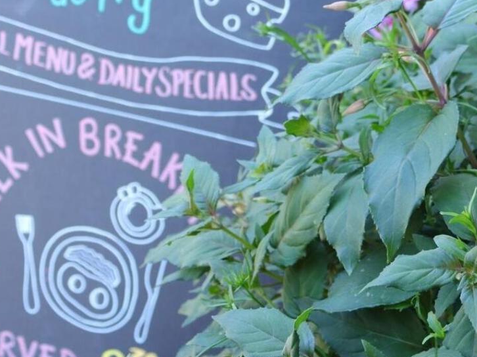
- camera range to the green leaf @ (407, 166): 0.62 m.
